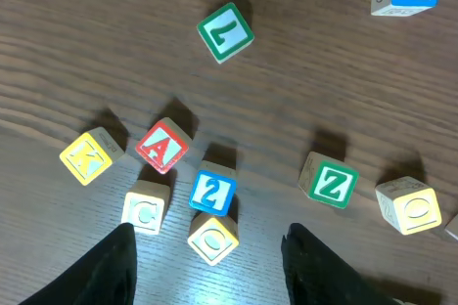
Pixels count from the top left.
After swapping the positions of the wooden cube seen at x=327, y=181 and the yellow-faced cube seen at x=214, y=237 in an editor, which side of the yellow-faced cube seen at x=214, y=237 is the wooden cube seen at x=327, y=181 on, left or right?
Left
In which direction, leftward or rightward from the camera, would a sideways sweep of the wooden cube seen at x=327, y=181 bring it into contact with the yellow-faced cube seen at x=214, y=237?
Leftward
